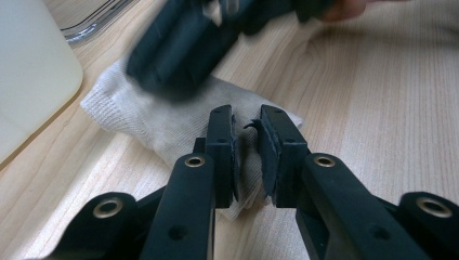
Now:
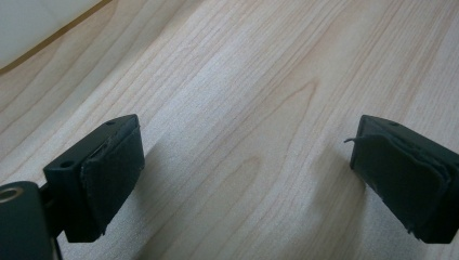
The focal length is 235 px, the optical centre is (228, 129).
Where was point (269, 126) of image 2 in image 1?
out of view
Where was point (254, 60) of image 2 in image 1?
out of view
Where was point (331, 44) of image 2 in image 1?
out of view
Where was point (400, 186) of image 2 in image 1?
on the gripper
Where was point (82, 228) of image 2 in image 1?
on the gripper
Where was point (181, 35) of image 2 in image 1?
out of view
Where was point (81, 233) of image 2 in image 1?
on the gripper
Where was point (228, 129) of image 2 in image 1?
out of view
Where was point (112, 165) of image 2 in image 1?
on the gripper
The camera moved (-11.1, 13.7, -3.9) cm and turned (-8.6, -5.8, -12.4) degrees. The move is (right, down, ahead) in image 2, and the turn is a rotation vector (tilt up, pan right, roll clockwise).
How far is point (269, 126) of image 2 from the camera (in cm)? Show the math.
Same point in image 1: out of view, so can't triangulate
Depth: about 10.5 cm
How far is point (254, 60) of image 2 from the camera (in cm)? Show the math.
Same point in image 1: out of view, so can't triangulate
Depth: about 12.0 cm
